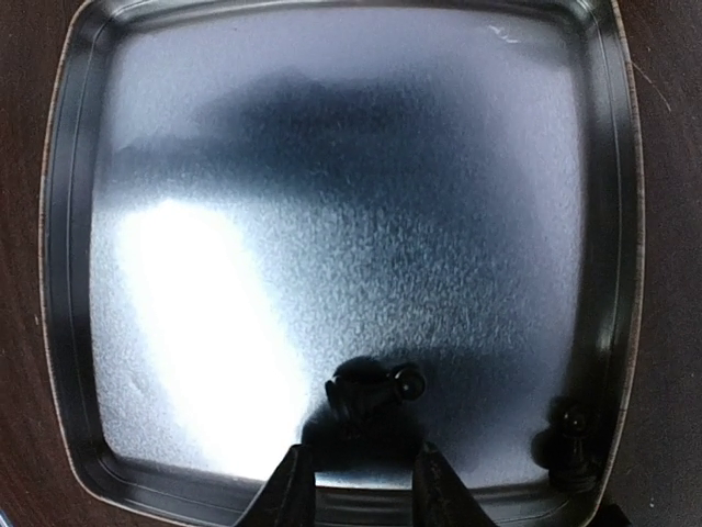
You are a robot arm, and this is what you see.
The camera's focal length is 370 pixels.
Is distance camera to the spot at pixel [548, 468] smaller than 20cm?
Yes.
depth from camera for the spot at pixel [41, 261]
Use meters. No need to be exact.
0.09m.
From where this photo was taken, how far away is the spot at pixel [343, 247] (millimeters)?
92mm.
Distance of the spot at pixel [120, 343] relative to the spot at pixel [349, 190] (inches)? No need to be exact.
3in.
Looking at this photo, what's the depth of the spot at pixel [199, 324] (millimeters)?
95mm.
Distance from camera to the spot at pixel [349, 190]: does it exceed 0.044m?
Yes.
